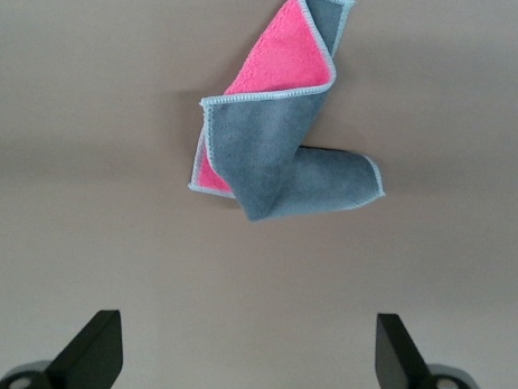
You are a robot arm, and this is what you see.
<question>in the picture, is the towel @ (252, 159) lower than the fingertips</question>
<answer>no</answer>
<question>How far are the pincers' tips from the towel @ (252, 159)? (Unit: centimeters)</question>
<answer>17.7</answer>
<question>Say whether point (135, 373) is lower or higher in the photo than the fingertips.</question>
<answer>lower</answer>
